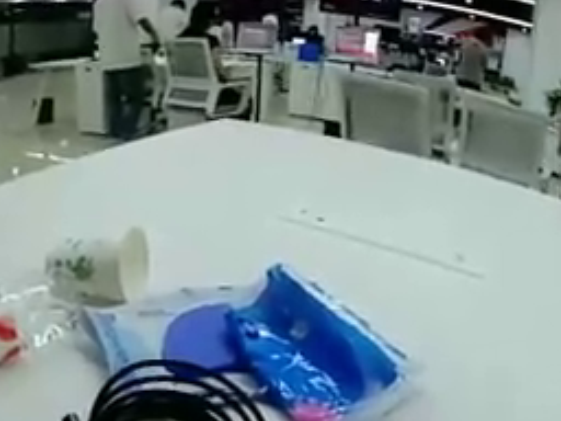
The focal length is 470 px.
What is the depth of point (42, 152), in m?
3.660
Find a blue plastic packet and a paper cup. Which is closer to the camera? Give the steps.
Blue plastic packet: pixel (329, 371), depth ≈ 32.2 cm
Paper cup: pixel (90, 268), depth ≈ 40.1 cm
Compare the depths: 32.2 < 40.1
Closer: blue plastic packet
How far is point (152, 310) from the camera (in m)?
0.397
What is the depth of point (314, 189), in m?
0.762
